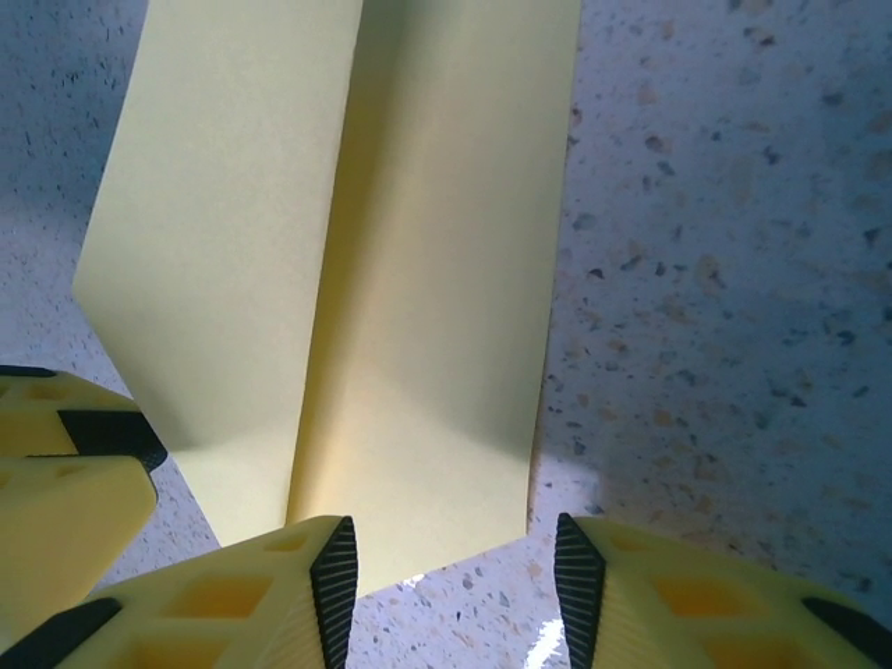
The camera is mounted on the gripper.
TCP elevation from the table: 2 cm
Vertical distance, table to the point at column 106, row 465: 5 cm
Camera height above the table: 8 cm
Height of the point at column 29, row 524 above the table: 6 cm
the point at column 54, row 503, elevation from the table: 6 cm
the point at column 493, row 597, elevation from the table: 0 cm
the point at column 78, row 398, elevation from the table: 4 cm
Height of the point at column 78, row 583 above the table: 6 cm
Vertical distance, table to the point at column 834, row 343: 0 cm
